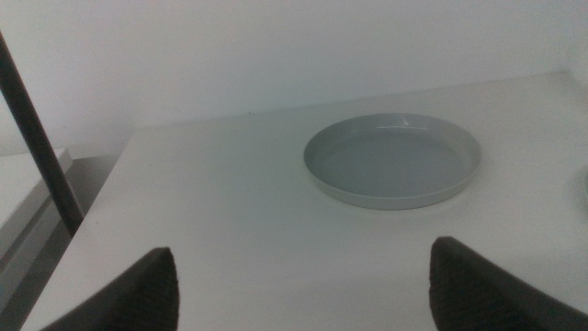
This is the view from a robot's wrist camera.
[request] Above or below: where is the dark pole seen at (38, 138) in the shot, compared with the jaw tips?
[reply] above
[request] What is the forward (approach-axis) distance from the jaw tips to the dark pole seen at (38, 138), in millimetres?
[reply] ~274 mm
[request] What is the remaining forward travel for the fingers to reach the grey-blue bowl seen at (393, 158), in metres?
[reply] ~0.348 m
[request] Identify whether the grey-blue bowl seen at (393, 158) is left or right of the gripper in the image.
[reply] right
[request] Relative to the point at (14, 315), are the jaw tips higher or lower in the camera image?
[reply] higher
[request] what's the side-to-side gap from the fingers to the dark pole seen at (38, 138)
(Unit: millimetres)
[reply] left: 243 mm
